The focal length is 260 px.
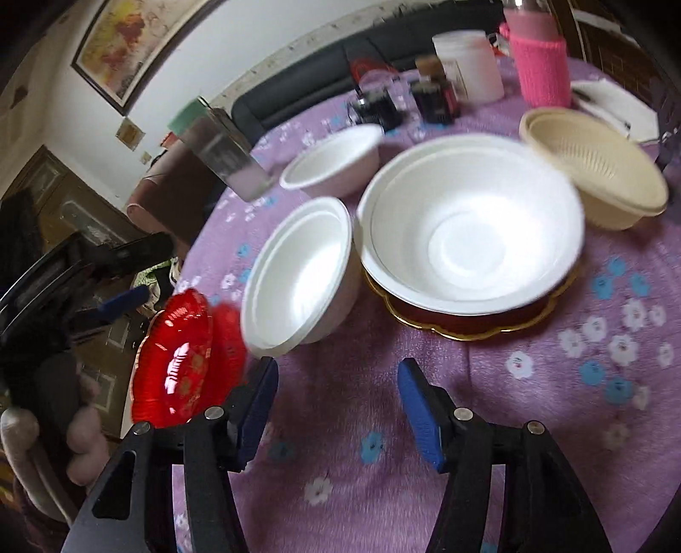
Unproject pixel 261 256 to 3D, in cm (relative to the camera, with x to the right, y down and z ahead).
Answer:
(-7.3, -3.5, 24.4)

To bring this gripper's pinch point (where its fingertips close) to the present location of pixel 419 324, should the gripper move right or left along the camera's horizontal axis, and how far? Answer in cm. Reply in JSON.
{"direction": "right", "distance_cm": 4.8}

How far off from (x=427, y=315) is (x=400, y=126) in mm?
301

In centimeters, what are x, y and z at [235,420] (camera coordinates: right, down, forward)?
(-3.3, 4.2, 7.4)

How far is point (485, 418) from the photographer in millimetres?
125

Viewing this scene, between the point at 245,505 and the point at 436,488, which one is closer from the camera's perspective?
the point at 436,488

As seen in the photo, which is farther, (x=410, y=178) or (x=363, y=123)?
(x=363, y=123)

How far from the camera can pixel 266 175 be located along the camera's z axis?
412mm

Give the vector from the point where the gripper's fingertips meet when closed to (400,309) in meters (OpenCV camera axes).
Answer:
(0.039, -0.026, 0.031)

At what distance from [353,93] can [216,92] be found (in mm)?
1556

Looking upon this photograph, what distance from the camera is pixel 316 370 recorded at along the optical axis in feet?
0.657

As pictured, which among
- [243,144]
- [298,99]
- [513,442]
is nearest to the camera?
[513,442]

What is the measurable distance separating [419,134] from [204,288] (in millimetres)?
370

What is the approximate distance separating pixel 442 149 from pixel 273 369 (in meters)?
0.199

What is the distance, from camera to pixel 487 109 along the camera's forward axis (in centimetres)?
24.2

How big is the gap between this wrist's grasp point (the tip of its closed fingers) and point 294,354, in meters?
0.099

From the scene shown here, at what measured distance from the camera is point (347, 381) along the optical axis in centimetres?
18.3

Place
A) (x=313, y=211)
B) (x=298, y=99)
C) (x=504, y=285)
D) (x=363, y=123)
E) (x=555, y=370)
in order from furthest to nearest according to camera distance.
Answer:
(x=298, y=99) > (x=363, y=123) > (x=313, y=211) > (x=504, y=285) > (x=555, y=370)

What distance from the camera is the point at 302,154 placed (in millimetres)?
312

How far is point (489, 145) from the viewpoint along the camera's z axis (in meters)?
0.152

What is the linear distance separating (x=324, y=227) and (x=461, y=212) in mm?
116

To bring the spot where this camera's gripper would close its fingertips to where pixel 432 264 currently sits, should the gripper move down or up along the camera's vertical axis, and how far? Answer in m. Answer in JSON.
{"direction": "up", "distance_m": 0.058}

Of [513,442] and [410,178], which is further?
[410,178]

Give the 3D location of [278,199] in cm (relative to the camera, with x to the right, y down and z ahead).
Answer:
(-8.7, -14.1, 36.9)

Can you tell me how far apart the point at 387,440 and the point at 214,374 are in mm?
156

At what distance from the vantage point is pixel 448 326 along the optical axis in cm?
14.1

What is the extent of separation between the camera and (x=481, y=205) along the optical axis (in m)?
0.184
